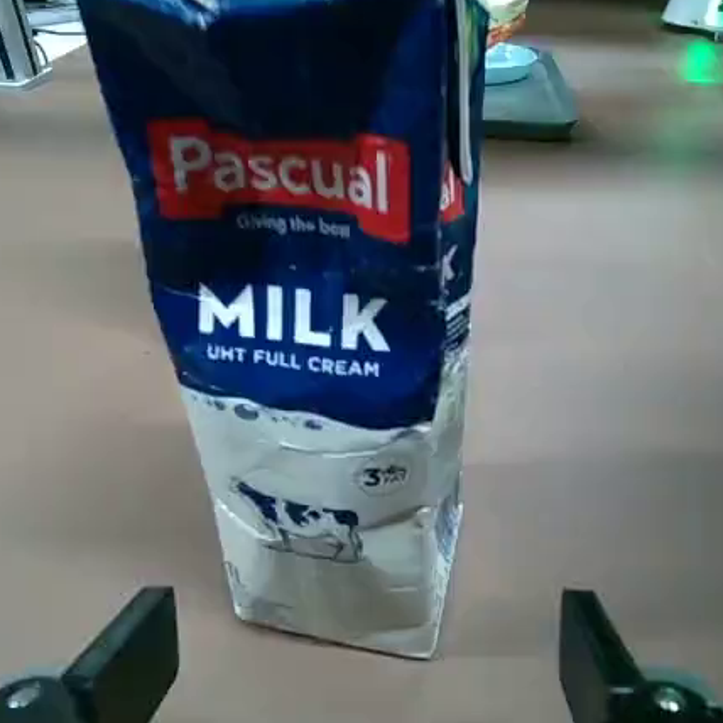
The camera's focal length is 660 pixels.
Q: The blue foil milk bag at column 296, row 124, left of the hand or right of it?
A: Left, as far as I can tell.
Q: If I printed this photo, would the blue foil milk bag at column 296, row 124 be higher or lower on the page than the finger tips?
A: In the photo, the blue foil milk bag at column 296, row 124 appears higher than the finger tips.
